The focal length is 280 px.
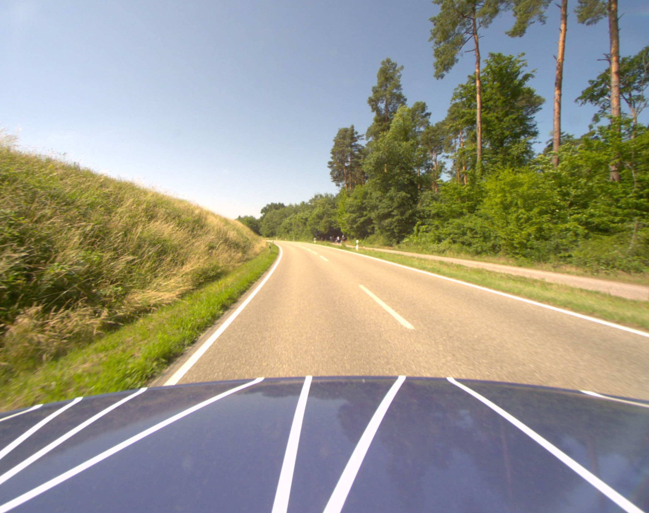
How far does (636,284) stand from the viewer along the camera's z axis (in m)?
10.7

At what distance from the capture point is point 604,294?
931 centimetres

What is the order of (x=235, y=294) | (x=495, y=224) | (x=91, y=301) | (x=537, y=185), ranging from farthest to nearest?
1. (x=495, y=224)
2. (x=537, y=185)
3. (x=235, y=294)
4. (x=91, y=301)

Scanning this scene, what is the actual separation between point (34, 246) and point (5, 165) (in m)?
4.06

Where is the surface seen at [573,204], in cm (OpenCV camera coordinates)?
(1575, -334, 1828)

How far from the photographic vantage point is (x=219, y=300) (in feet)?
21.5

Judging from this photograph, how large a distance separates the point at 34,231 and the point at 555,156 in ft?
85.6

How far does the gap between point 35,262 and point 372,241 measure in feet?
129

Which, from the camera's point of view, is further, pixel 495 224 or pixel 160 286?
pixel 495 224

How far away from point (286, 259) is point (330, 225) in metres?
55.5

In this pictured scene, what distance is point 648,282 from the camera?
425 inches

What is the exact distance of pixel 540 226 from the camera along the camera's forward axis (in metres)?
16.0

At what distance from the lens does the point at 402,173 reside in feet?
103

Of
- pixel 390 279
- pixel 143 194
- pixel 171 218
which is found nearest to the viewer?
pixel 390 279

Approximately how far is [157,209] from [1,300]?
10421 mm

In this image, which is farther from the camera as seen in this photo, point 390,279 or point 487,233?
point 487,233

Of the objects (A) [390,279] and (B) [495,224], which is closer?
(A) [390,279]

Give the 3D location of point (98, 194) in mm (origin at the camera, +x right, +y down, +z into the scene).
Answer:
(-8084, -2195, 9219)

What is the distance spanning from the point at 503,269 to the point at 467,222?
8.73 meters

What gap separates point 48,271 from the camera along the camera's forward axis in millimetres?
5433

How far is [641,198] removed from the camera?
1473 cm

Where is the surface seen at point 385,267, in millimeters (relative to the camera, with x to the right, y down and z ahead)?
(2906, 487, 13772)

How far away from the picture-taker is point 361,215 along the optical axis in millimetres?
46383
